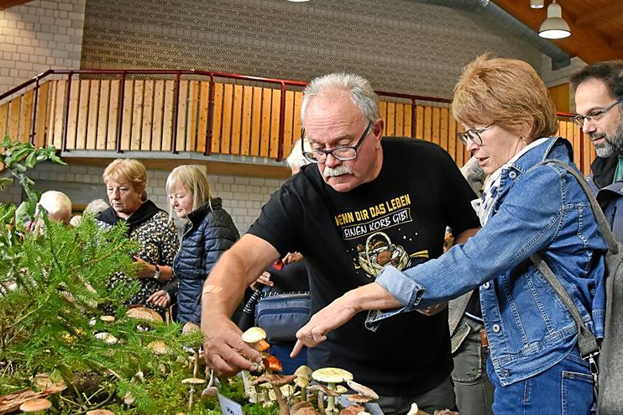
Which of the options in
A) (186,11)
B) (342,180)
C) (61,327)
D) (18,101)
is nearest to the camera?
(61,327)

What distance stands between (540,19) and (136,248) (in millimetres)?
13979

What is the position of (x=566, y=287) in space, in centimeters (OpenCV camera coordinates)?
(55, 17, 167)

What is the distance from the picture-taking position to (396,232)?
227 cm

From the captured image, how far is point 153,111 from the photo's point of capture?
11837 mm

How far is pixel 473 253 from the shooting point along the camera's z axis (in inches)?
62.7

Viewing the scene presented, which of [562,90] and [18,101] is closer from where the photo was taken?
[18,101]

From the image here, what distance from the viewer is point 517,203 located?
5.28 ft

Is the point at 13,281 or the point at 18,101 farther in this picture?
the point at 18,101

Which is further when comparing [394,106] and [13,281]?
[394,106]

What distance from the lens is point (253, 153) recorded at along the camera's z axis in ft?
39.7

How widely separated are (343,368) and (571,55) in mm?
14044

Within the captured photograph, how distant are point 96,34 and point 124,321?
1298 cm

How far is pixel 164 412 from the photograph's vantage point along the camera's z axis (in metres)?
1.68

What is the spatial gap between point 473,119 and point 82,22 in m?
12.4

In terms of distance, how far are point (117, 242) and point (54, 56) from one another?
12.1 metres

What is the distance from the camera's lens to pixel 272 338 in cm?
332

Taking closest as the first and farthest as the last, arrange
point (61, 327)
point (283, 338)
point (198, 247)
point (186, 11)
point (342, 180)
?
point (61, 327)
point (342, 180)
point (283, 338)
point (198, 247)
point (186, 11)

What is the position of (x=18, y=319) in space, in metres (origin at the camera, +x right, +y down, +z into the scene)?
(-0.59, 0.22, 1.59)

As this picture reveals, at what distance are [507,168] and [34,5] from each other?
1264 centimetres

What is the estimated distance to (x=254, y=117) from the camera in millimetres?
12189

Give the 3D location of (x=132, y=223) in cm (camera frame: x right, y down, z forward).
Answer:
(-105, 10, 460)

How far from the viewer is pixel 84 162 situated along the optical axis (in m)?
12.3
